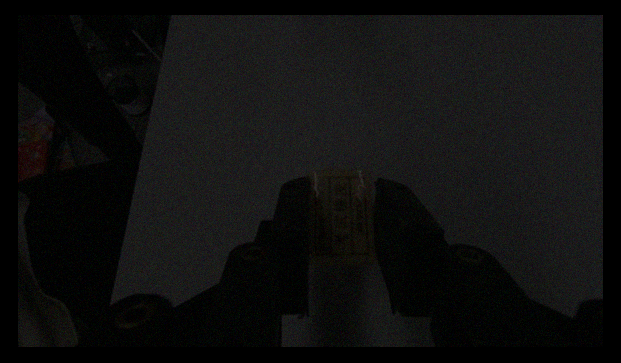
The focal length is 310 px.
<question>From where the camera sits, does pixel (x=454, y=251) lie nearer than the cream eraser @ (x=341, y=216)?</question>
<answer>Yes.</answer>
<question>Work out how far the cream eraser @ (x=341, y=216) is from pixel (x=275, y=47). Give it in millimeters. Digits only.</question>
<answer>121</answer>
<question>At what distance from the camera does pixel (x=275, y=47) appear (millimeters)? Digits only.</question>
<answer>171</answer>
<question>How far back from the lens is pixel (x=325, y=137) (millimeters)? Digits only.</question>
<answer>146</answer>
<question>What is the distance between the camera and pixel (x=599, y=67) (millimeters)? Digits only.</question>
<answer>143</answer>
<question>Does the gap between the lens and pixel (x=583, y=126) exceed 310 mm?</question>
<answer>No.</answer>
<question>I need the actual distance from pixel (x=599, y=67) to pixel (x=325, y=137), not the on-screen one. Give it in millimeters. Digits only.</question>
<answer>131</answer>
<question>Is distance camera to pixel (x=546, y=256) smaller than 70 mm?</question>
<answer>No.</answer>
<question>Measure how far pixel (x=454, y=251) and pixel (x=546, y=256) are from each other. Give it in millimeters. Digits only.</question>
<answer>78</answer>
